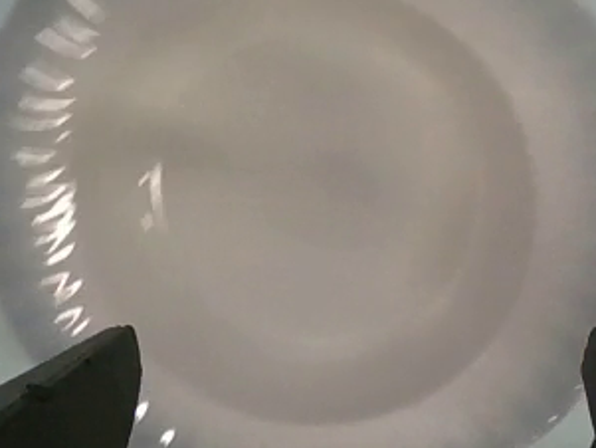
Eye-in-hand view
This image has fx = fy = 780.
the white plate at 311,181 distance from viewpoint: 0.267 m.
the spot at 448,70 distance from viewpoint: 0.242 m.
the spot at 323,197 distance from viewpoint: 0.268 m.
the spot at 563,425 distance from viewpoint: 0.286 m.
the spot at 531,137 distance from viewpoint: 0.233 m.
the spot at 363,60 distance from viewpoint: 0.252 m.
